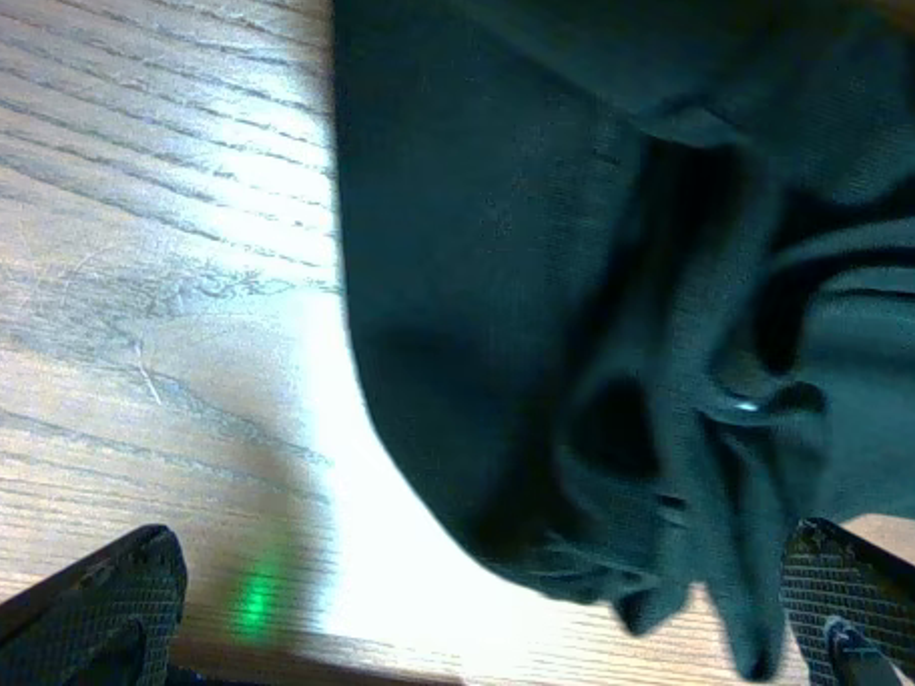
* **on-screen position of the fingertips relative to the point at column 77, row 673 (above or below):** above
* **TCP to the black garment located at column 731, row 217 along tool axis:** 8.4cm
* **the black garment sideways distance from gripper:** 6.1cm right
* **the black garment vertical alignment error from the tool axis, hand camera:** 2.6cm up
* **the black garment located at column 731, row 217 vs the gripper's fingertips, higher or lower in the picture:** higher
